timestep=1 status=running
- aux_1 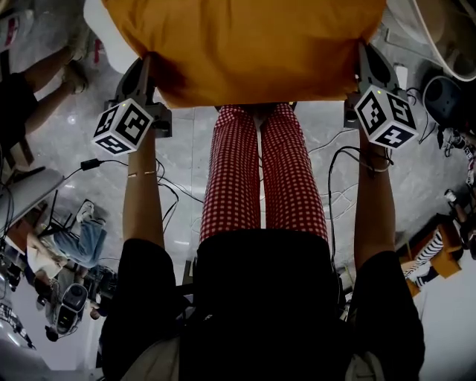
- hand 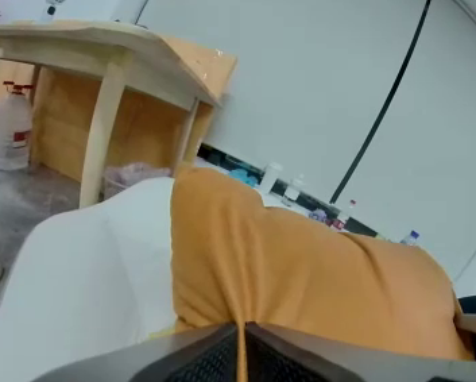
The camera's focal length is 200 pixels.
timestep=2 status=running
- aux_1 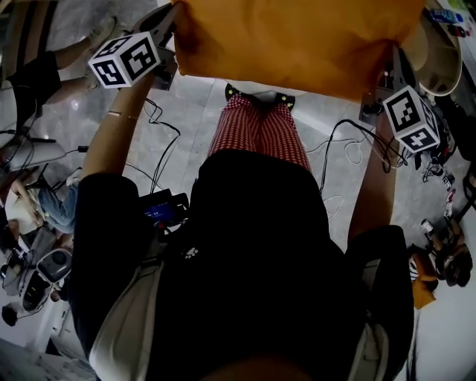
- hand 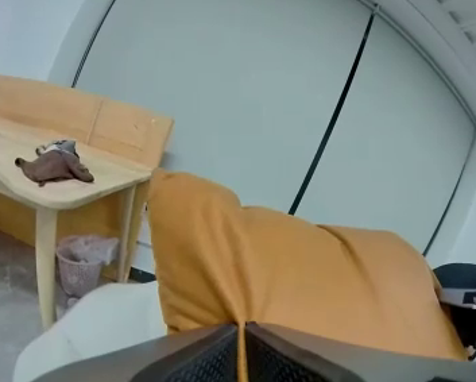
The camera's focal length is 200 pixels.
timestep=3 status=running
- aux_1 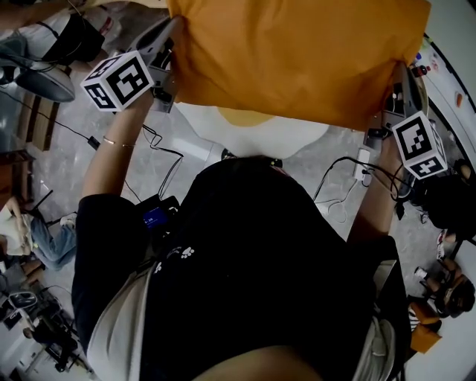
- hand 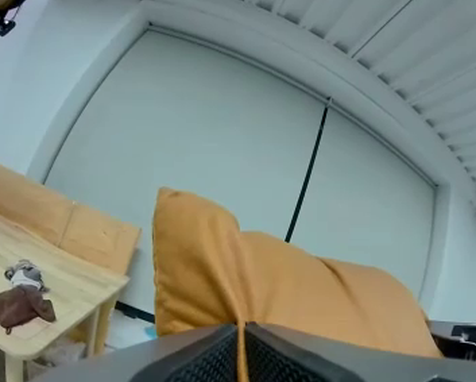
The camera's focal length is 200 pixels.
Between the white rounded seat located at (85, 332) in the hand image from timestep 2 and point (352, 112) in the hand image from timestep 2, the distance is 179.6cm.
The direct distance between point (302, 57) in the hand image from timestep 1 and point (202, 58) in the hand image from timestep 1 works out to 59.9cm.
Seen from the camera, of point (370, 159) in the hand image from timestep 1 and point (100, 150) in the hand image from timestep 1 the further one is point (370, 159) in the hand image from timestep 1.
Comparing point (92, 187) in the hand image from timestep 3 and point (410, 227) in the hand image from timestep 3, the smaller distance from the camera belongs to point (92, 187) in the hand image from timestep 3.
